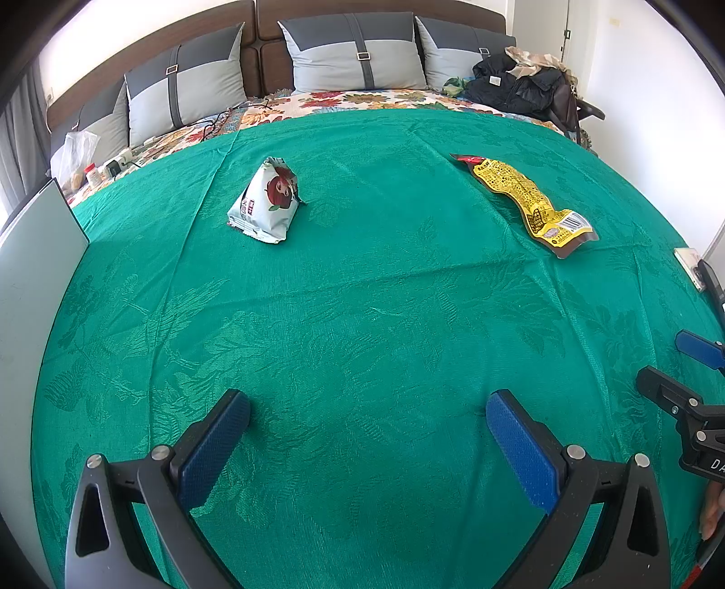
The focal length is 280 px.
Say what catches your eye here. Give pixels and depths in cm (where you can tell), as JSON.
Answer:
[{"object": "long yellow snack packet", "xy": [526, 200], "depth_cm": 19.0}, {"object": "grey-white panel", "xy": [32, 281]}, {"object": "plastic bag", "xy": [72, 154]}, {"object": "green bedspread", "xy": [363, 317], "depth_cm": 13.5}]

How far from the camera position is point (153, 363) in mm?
117

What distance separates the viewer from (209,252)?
0.546 feet

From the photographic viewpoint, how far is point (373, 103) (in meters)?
0.661

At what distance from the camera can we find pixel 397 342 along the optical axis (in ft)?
0.416

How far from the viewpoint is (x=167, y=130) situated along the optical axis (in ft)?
2.324

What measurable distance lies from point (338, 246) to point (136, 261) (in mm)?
169

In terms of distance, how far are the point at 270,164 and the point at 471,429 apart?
178 mm

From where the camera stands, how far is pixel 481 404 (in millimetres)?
108

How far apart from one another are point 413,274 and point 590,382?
11.7cm

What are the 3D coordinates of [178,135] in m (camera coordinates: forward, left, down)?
(0.645, 0.638, -0.597)

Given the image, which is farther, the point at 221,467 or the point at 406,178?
the point at 406,178

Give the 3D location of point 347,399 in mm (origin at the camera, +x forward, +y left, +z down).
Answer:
(111, 8, 36)

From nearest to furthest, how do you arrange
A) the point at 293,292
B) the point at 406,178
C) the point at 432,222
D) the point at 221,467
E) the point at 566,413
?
the point at 221,467, the point at 566,413, the point at 293,292, the point at 432,222, the point at 406,178

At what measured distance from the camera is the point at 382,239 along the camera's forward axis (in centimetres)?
16.9

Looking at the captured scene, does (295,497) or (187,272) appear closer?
(295,497)

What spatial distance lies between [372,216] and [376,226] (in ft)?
0.041

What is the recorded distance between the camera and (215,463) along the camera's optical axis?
73 mm
